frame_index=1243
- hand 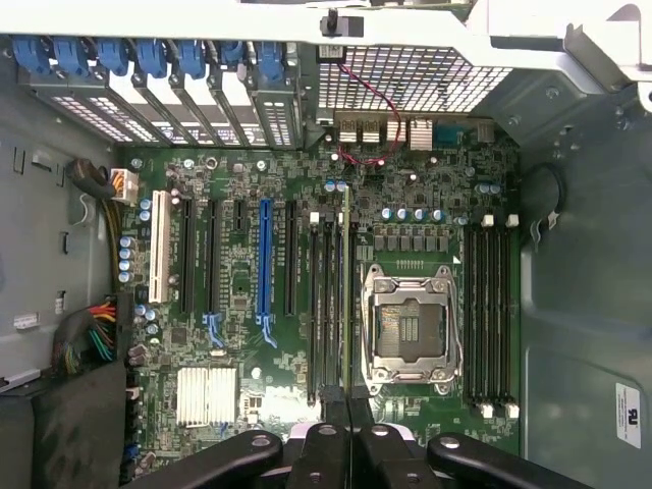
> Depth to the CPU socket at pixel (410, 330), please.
32 cm
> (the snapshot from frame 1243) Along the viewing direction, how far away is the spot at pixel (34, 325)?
23 cm
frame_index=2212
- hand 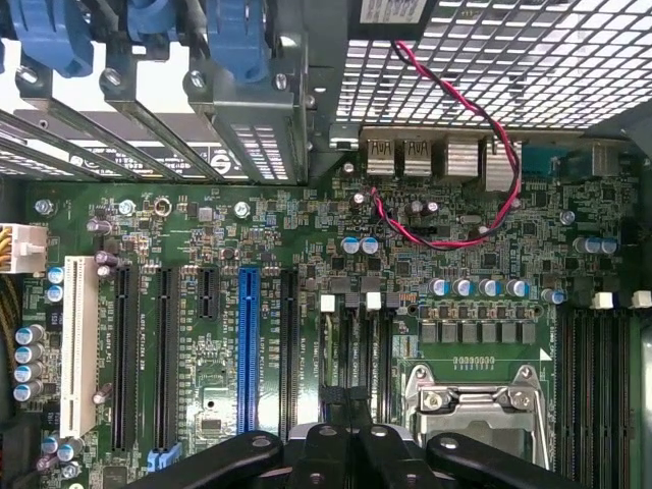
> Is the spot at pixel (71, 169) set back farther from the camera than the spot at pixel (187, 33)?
Yep
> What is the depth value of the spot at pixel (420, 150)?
20 cm
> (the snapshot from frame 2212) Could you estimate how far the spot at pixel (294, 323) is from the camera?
20 cm
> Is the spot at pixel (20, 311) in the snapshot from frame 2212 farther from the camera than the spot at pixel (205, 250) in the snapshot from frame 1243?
Nope
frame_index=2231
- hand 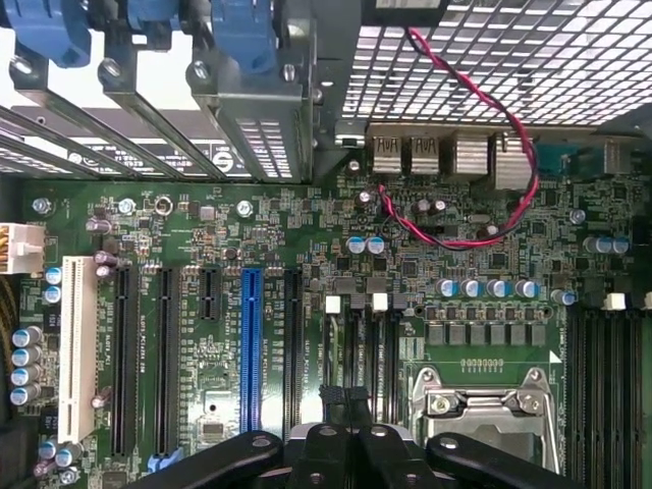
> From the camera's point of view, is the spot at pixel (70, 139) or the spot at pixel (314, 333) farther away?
The spot at pixel (314, 333)
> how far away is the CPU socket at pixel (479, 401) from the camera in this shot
20 cm
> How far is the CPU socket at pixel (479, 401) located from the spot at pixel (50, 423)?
21 cm
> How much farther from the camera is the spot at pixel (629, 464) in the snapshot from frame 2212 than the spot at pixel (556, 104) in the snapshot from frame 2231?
6 cm
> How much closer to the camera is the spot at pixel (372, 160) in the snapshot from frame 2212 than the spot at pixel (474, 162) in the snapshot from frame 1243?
14 cm
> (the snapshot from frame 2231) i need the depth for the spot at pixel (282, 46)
9 cm
